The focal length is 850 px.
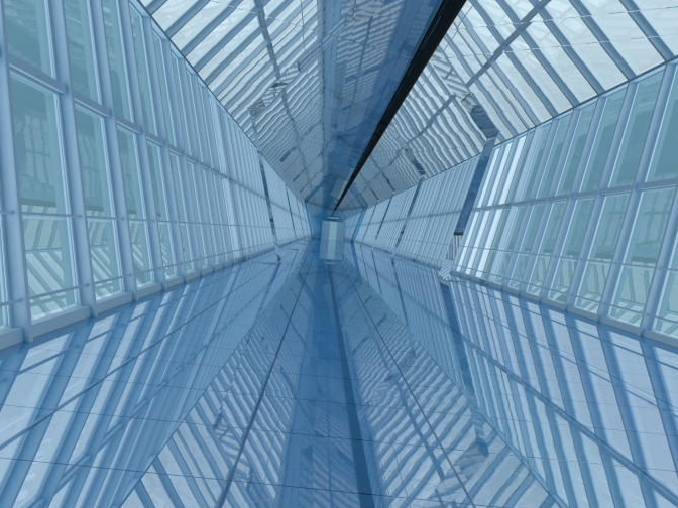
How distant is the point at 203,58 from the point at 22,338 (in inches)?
479

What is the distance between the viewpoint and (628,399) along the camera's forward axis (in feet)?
24.0

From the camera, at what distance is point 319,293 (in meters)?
15.5

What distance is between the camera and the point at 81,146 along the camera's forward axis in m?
24.1

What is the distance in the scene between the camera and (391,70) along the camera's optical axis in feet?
45.2

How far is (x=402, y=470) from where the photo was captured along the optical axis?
4516 millimetres

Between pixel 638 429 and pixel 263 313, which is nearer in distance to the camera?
pixel 638 429

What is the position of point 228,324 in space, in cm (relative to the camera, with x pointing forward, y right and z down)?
(972, -116, 68)

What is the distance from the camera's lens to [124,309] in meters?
10.1

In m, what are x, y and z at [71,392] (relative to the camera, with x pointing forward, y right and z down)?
(5.48, -1.55, 0.75)

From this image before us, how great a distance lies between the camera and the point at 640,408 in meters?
6.94

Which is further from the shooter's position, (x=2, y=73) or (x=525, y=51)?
(x=525, y=51)

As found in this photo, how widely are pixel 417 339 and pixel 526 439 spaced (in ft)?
15.1

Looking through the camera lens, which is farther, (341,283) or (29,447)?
(341,283)

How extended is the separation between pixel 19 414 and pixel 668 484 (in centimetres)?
322

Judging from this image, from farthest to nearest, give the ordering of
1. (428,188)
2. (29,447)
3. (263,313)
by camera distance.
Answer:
(428,188) → (263,313) → (29,447)

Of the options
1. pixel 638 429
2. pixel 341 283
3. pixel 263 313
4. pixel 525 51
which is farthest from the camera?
pixel 341 283

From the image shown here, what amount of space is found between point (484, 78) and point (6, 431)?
1177 centimetres

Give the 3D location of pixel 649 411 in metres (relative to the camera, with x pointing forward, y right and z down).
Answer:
(6.85, 2.21, 1.05)

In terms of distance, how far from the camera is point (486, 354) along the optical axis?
30.5 feet

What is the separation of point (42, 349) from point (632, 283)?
2611cm

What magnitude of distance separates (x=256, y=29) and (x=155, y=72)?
2460mm

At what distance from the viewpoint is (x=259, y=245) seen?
84.3ft
